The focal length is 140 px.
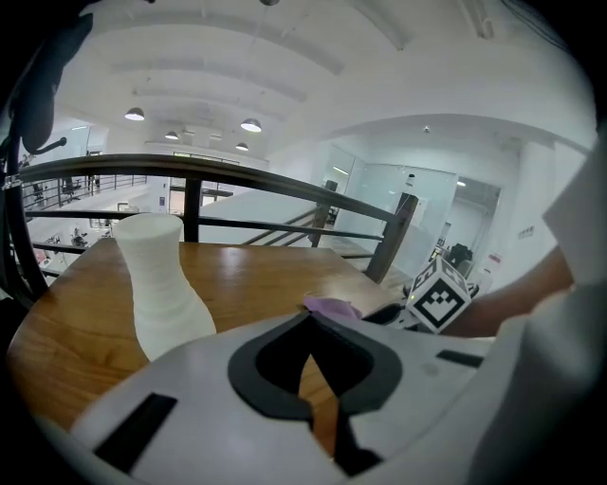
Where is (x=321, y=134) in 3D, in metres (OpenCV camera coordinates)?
(0.321, -2.094, 2.379)

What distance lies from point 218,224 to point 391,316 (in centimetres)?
66.5

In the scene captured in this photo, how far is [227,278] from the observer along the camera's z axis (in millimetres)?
340

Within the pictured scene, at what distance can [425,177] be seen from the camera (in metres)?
2.443

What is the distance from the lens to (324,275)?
490 mm

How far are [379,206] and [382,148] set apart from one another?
1.562 meters

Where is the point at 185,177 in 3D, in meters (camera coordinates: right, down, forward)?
(-0.434, -0.234, 0.404)

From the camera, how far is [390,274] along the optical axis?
2.731m

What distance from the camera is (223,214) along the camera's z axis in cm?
169.3

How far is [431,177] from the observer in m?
2.336

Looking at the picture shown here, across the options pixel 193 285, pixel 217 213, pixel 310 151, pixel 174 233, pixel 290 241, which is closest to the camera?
pixel 174 233

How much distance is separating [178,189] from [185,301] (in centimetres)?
582.8

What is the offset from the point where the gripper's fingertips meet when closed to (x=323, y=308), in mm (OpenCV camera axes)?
(33, 95, 190)

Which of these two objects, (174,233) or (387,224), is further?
(387,224)

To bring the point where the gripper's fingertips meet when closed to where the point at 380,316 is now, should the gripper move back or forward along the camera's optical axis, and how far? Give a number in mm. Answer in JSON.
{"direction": "forward", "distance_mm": 137}

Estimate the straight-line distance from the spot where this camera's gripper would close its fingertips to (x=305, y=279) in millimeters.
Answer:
331

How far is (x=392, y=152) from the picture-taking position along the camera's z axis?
2.924m

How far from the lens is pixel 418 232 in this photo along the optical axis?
8.750 feet

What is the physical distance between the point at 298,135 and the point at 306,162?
847 millimetres

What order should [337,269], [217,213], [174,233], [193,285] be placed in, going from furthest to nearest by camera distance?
1. [217,213]
2. [337,269]
3. [193,285]
4. [174,233]

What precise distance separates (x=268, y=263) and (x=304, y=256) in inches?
6.92

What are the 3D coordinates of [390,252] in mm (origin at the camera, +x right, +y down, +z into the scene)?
(901, 112, 1391)

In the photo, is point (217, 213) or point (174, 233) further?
point (217, 213)

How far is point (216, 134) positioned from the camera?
4.016m

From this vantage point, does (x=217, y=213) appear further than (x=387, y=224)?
Yes

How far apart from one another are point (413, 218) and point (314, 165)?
2.548 metres

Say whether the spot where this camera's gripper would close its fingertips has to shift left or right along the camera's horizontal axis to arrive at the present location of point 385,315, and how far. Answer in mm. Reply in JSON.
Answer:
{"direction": "right", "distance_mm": 152}
